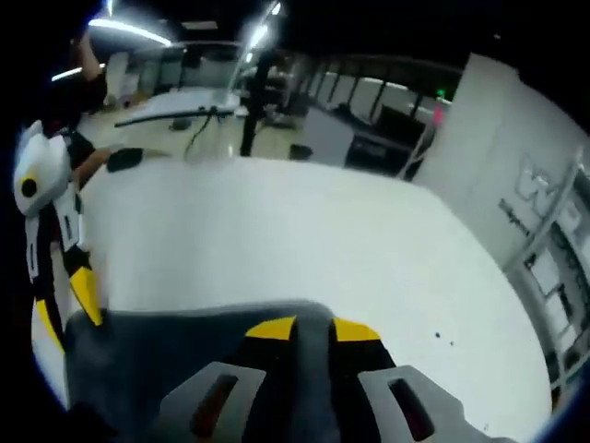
Q: Find the distance between the towel @ (166, 360) and the camera. A rough figure will do. Write numbers in words.
A: Eleven centimetres
Q: distance from the spot at pixel (248, 126) to the towel @ (166, 360)? A rough figure will do. Write numbers in words.
A: Fifty-six centimetres
Q: What's the z-distance of the spot at pixel (333, 173) from the camera? A rough figure will do. Write numbers in words.
A: Fifty centimetres
Q: How distant is the spot at pixel (308, 391) from the spot at pixel (312, 130)? A rough figure will do. Write numbers in words.
A: Two hundred fifty-five centimetres
Q: Let me know the depth of the spot at pixel (248, 126). A rough figure will do. Write numbers in words.
A: Forty-eight centimetres
